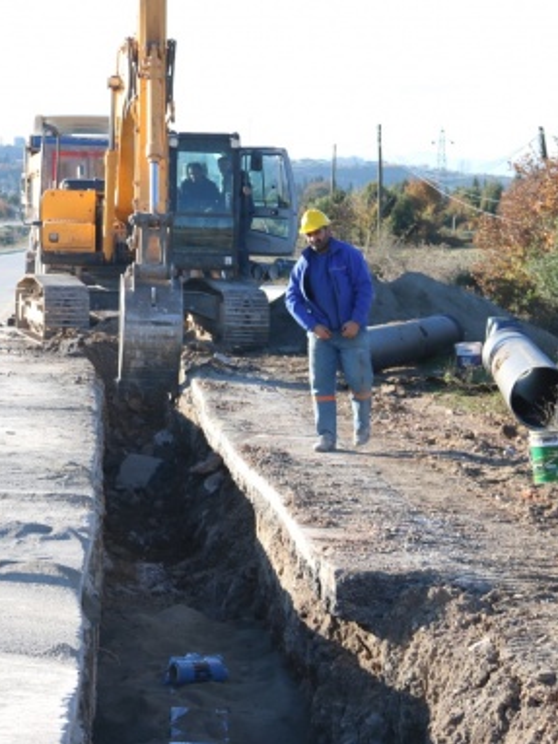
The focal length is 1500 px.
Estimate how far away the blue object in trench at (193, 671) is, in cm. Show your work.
Edges: (165, 674), (228, 668)
True size ~ 34.2 cm
Size in the image = sqrt((228 - 165)**2 + (674 - 668)**2) = 63 px
Distance = focal length * true size / size in the image = 1500 * 34.2 / 63 = 814.3 cm
